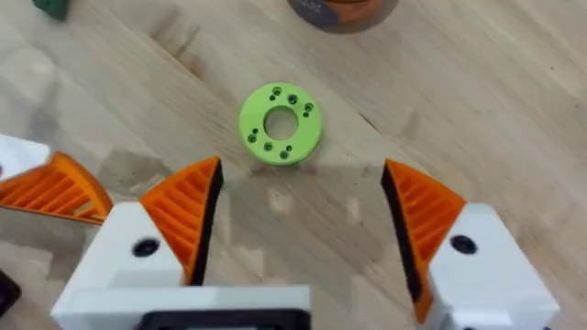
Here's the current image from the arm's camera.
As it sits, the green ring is 2.1cm tall.
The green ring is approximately 8.7cm in width.
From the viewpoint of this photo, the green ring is 35.7cm away.
